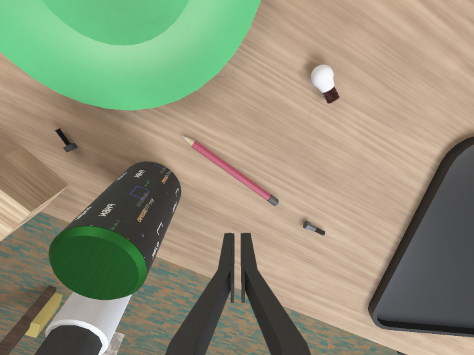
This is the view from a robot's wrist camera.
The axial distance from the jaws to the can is 1.1cm.
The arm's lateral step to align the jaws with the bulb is 7.6cm right.
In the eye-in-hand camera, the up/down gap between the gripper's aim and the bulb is 8.3cm up.
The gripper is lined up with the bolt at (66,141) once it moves 17.2cm left and 2.7cm up.
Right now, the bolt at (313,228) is 17.0cm from the gripper tips.
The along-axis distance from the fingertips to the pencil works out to 12.0cm.
